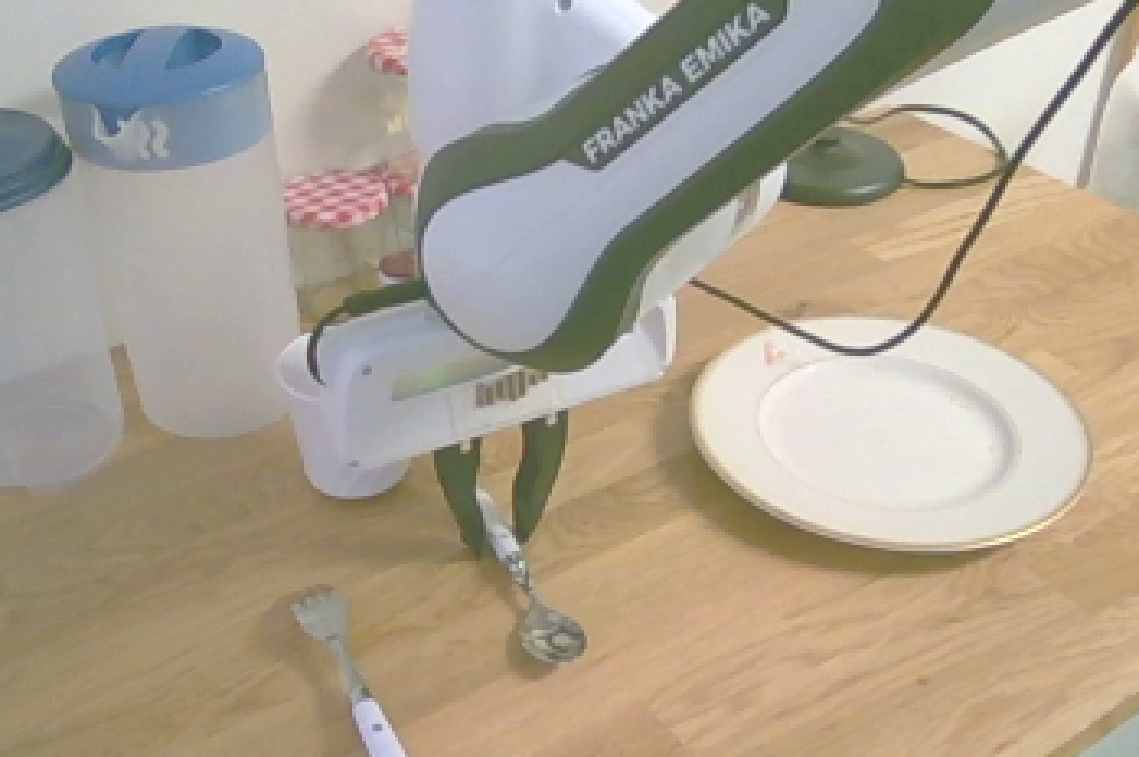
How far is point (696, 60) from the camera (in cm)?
40.5
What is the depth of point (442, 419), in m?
0.670
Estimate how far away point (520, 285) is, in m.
0.470
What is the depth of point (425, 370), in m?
0.649
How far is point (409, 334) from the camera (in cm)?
63.1
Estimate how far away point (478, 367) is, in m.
0.664
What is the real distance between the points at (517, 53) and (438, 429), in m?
0.209
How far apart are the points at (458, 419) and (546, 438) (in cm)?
6.9
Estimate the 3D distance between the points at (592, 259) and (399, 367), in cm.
20.4
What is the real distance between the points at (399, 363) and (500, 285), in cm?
17.3
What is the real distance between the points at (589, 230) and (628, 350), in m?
0.257
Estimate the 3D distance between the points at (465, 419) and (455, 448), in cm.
2.5
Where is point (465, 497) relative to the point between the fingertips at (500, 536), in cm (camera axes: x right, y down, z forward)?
-1.8, -2.6, -4.9
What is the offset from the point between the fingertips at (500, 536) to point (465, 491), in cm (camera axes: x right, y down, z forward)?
-1.8, -2.9, -5.2
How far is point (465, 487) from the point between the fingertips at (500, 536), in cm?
6.4
